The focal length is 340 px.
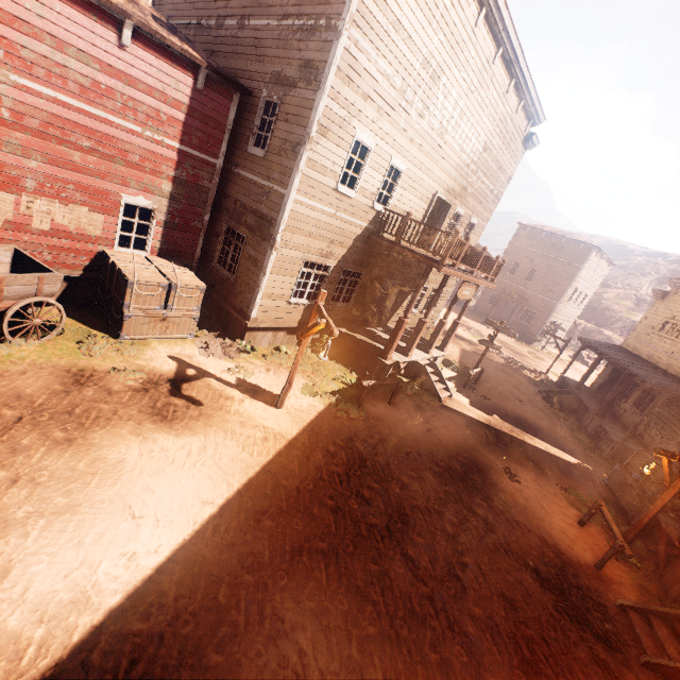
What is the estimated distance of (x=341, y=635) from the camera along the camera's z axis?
4785mm

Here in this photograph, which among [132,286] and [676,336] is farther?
[676,336]

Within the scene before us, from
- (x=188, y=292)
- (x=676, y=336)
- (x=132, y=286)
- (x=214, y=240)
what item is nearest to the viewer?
(x=132, y=286)

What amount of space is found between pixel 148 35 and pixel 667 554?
18.3 m

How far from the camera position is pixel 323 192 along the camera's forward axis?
1014cm

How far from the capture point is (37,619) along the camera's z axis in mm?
3775

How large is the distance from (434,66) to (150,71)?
8.17m

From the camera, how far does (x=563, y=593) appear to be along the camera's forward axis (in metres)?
7.09

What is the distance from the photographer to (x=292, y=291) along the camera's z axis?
37.1 feet

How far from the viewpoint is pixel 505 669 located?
5.23m

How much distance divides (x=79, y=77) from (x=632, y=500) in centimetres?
1936

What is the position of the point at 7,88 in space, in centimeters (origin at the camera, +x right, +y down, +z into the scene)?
(-676, -512, 693)

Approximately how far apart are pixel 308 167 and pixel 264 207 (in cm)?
178

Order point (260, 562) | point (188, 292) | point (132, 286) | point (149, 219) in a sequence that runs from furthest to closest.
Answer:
point (149, 219)
point (188, 292)
point (132, 286)
point (260, 562)

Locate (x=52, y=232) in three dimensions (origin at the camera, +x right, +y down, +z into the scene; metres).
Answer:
(-7.24, -2.72, 8.56)

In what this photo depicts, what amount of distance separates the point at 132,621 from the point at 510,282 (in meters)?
41.6

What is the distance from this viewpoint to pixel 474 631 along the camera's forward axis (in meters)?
5.59

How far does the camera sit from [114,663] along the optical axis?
3699 millimetres

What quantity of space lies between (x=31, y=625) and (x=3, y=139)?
29.5ft

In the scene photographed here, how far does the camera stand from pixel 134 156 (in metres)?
8.94

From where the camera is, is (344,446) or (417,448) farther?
(417,448)

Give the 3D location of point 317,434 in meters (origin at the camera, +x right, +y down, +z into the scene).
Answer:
(-0.58, 2.40, 8.67)

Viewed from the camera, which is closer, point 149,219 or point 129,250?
point 129,250
